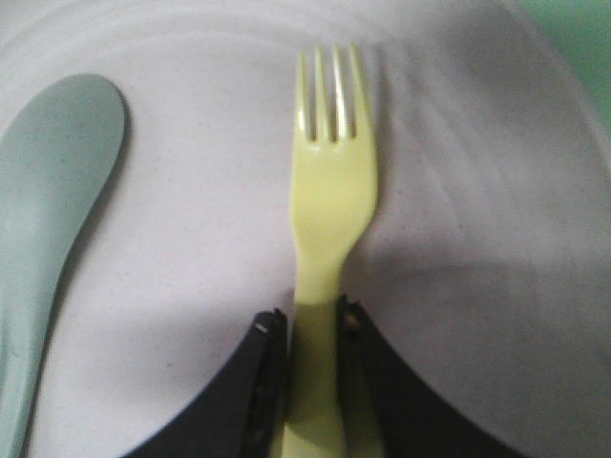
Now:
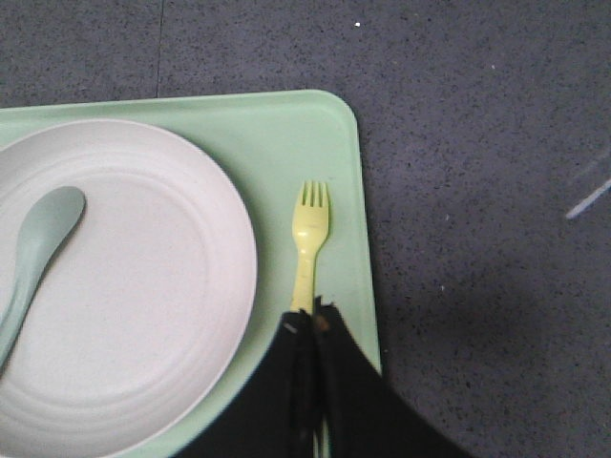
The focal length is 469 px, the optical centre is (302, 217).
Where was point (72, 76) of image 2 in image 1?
out of view
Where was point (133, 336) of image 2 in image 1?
hidden
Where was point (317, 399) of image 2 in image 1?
on the gripper
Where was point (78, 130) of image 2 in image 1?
out of view
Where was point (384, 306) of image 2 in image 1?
out of view
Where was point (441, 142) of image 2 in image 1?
out of view
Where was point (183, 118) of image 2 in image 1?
out of view
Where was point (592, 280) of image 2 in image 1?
out of view
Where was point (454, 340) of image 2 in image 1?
out of view
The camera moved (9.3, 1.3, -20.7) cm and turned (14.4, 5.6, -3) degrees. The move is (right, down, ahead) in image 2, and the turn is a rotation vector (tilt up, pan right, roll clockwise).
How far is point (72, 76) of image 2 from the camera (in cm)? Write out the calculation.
Same point in image 1: out of view, so can't triangulate
Estimated depth ≈ 38.6 cm
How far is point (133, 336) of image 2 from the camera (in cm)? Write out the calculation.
Same point in image 1: hidden, so can't triangulate
Estimated depth ≈ 31.6 cm
